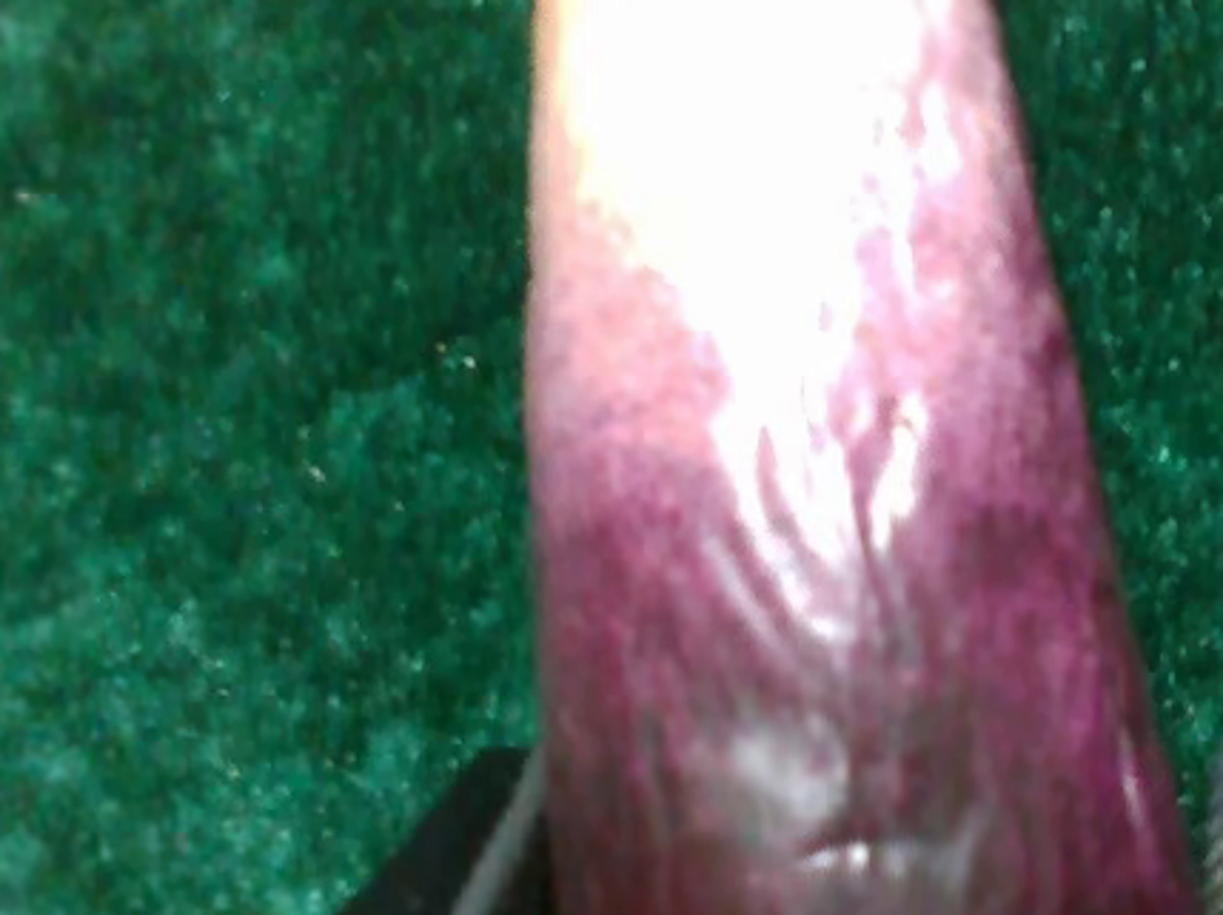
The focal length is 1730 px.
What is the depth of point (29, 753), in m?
0.150
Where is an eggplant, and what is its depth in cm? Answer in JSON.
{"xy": [828, 594], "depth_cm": 9.1}
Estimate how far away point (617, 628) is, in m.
0.094
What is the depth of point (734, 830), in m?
0.090
